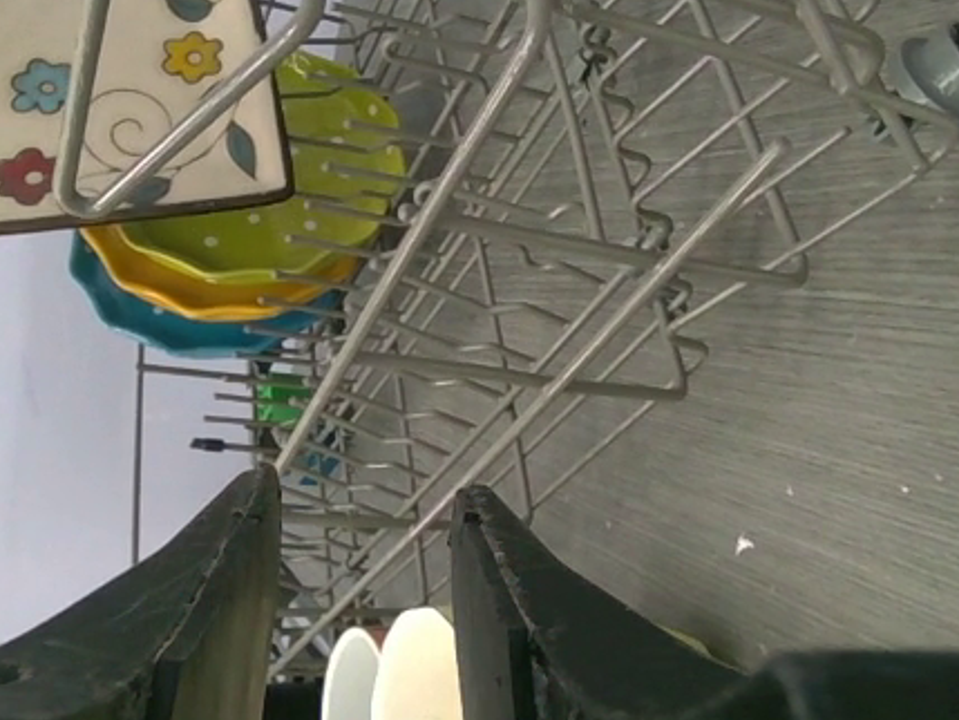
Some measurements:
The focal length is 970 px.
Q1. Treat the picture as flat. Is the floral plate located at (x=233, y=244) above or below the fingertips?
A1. above

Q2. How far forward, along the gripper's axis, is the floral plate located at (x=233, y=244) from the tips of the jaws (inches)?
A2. 13.7in

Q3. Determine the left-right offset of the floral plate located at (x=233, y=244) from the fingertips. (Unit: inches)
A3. 3.4in left

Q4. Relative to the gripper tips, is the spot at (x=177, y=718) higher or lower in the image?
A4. lower

